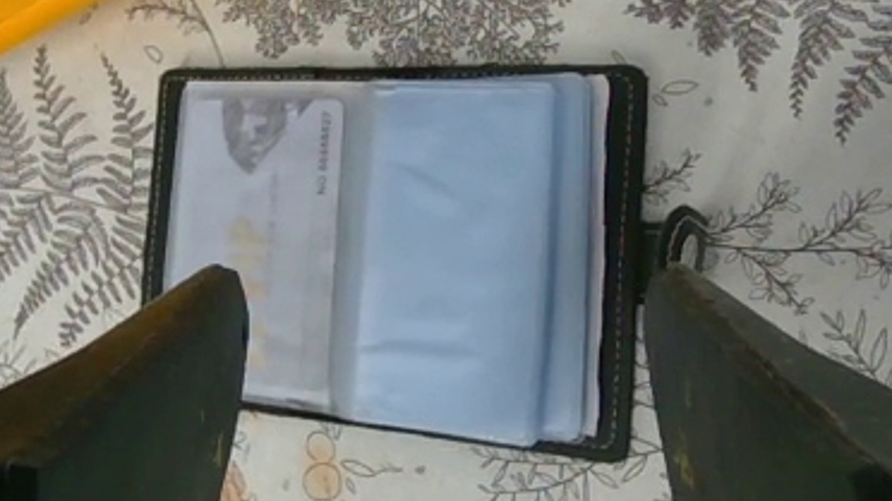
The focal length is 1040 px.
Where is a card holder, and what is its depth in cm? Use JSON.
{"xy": [463, 279], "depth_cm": 28.0}
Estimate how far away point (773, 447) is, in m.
0.091
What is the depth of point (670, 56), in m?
0.276
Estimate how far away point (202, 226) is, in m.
0.321
